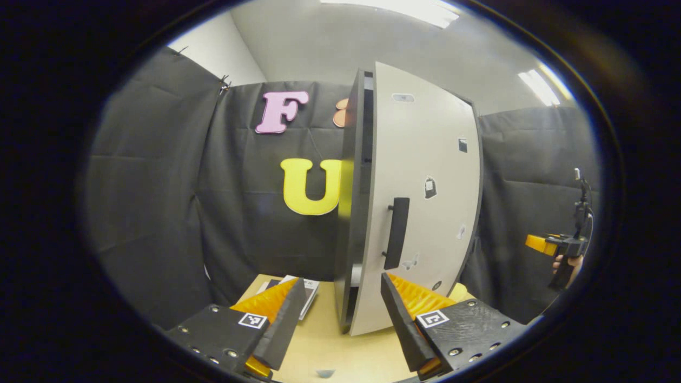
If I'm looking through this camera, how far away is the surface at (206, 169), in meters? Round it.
0.59 m
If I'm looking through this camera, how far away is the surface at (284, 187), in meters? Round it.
0.64 m
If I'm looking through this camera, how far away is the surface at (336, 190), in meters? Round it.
0.69 m
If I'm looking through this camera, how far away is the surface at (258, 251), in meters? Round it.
0.63 m
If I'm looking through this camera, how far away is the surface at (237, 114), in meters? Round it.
0.59 m
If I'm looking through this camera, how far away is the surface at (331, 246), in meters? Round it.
0.70 m
